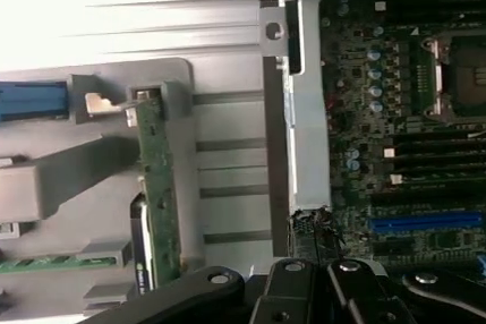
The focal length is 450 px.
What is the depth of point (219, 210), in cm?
37.9
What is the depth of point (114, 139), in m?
0.367
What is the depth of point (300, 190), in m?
0.211
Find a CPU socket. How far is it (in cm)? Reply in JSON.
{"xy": [483, 67], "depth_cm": 36.2}
